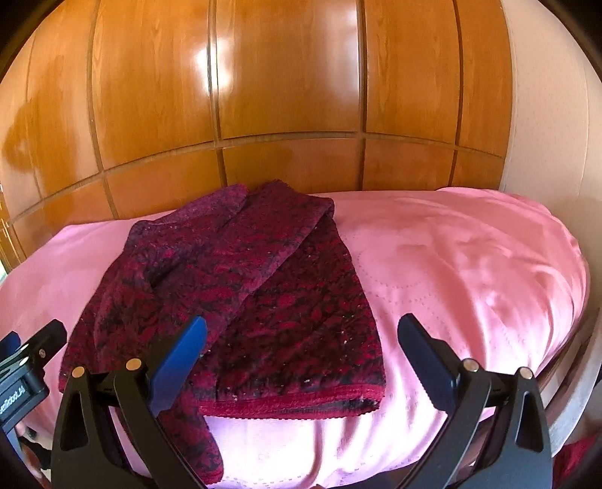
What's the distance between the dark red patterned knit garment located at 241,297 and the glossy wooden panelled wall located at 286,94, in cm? It comes to 52.1cm.
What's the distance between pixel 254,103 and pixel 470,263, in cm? It comes to 59.2cm.
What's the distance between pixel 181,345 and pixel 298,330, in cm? It comes to 13.7cm.
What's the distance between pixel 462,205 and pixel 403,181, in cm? It comes to 25.0cm.
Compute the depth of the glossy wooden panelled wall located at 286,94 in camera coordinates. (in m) Looks like 0.490m.
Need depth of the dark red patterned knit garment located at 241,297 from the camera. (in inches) Approximately 9.0in.
